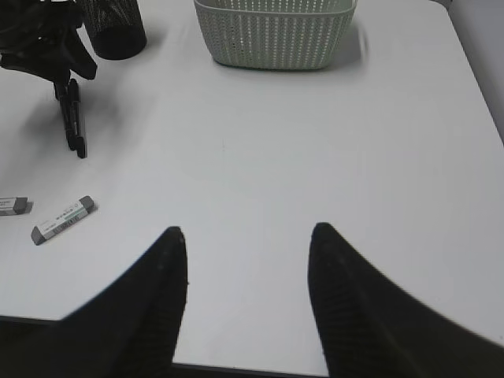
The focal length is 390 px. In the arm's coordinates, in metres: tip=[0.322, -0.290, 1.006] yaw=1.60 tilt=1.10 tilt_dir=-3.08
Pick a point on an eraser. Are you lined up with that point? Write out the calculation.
Eraser: pixel (63, 220)
Spot straight below the gripper: below the picture
Offset right in the picture ≈ -0.186 m
Offset up in the picture ≈ 0.146 m
Picture right, in the arm's axes = (cos(yaw), sin(yaw)) = (cos(1.60), sin(1.60)) = (-0.029, 1.000)
Picture up, in the arm's axes = (-sin(yaw), cos(yaw)) = (-1.000, -0.029)
Move = offset right × picture right + offset up × picture up = -0.186 × (-0.029, 1.000) + 0.146 × (-1.000, -0.029) = (-0.141, -0.190) m
New position = tip + move = (0.322, -0.290) + (-0.141, -0.190) = (0.181, -0.480) m
Length of the move = √((-0.141)² + (-0.190)²) = 0.237 m
Lined up (within 0.02 m)? 0.237 ≥ 0.02, so no
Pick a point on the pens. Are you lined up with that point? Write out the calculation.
Pens: pixel (75, 118)
Spot straight below the gripper: below the picture
Offset right in the picture ≈ -0.211 m
Offset up in the picture ≈ 0.285 m
Picture right, in the arm's axes = (cos(yaw), sin(yaw)) = (cos(1.60), sin(1.60)) = (-0.029, 1.000)
Picture up, in the arm's axes = (-sin(yaw), cos(yaw)) = (-1.000, -0.029)
Move = offset right × picture right + offset up × picture up = -0.211 × (-0.029, 1.000) + 0.285 × (-1.000, -0.029) = (-0.279, -0.219) m
New position = tip + move = (0.322, -0.290) + (-0.279, -0.219) = (0.043, -0.509) m
Length of the move = √((-0.279)² + (-0.219)²) = 0.355 m
Lined up (within 0.02 m)? 0.355 ≥ 0.02, so no
